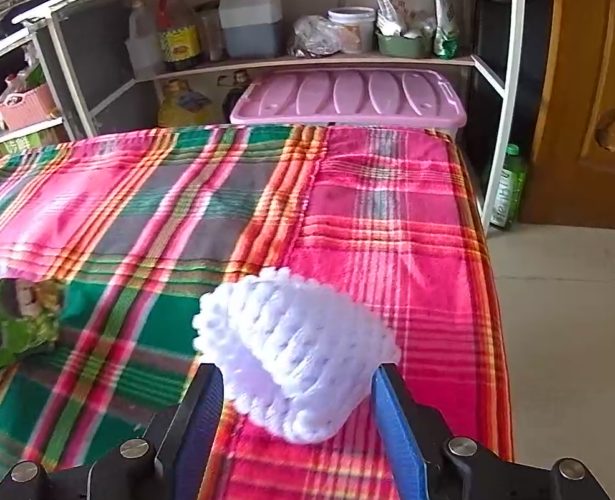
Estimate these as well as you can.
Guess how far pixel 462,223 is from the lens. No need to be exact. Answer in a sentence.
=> Pixel 462,223 has a depth from the camera of 220 millimeters.
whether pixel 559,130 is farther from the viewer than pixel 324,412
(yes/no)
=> yes
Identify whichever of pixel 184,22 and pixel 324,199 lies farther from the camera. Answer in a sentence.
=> Seen from the camera, of pixel 184,22 and pixel 324,199 the further one is pixel 184,22.
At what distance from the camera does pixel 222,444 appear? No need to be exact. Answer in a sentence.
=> The camera's distance to pixel 222,444 comes out to 136 millimeters.
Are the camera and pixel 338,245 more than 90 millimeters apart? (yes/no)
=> yes
